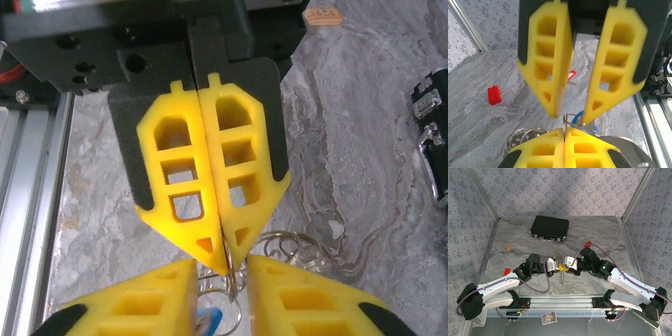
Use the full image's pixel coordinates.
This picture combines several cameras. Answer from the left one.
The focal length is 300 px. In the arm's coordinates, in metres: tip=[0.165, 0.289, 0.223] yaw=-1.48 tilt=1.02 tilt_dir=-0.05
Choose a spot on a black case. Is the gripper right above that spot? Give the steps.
Black case: pixel (445, 150)
Spot straight below the gripper: (220, 274)
Offset right in the image ~ 0.332 m
Offset up in the image ~ 0.187 m
Image right, in the arm's axes = (cos(yaw), sin(yaw)) = (cos(-1.48), sin(-1.48)) = (0.091, -0.996)
Image up, in the arm's axes = (-sin(yaw), cos(yaw)) = (0.996, 0.091)
Move = offset right * image right + offset up * image up = 0.332 * (0.091, -0.996) + 0.187 * (0.996, 0.091) = (0.216, -0.314) m
New position = tip + move = (0.165, 0.289) + (0.216, -0.314) = (0.381, -0.025) m
Length of the move = sqrt(0.216**2 + (-0.314)**2) = 0.381 m
Lined up (within 0.02 m)? 0.381 >= 0.02, so no
